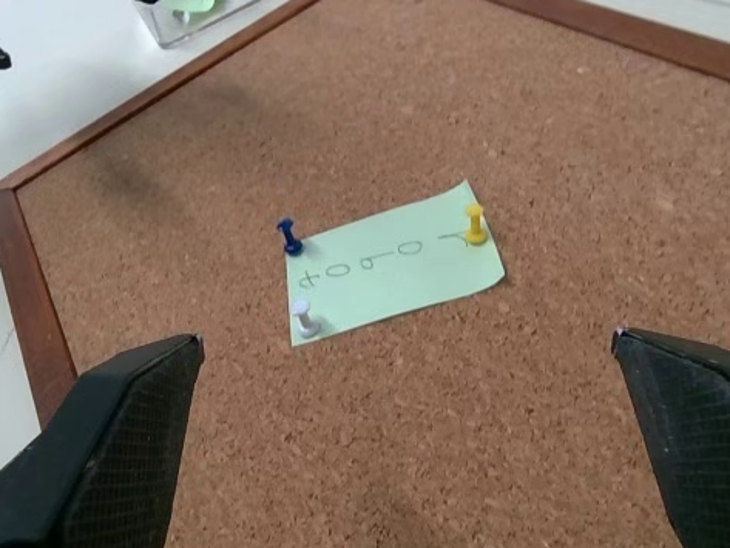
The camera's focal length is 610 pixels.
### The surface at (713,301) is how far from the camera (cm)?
about 17.4 centimeters

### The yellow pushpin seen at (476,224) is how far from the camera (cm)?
about 20.9 centimeters

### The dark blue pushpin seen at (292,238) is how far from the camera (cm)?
about 23.3 centimeters

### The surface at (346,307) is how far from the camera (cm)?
about 21.0 centimeters

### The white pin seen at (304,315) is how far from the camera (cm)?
about 20.3 centimeters

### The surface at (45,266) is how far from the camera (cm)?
about 28.4 centimeters

